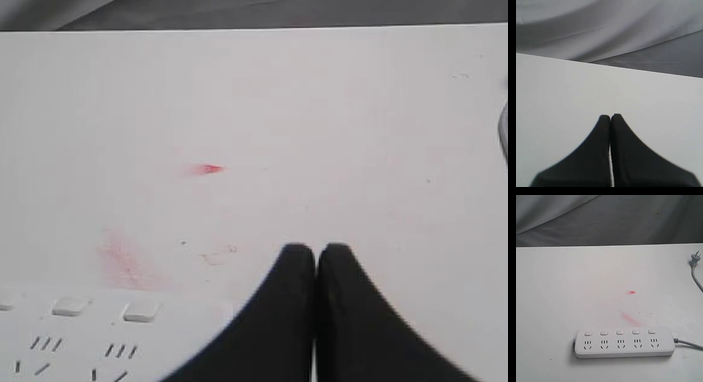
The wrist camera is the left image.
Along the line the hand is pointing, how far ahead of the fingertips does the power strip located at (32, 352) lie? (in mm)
Something like 153 millimeters.
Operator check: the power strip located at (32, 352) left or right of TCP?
Hmm, left.
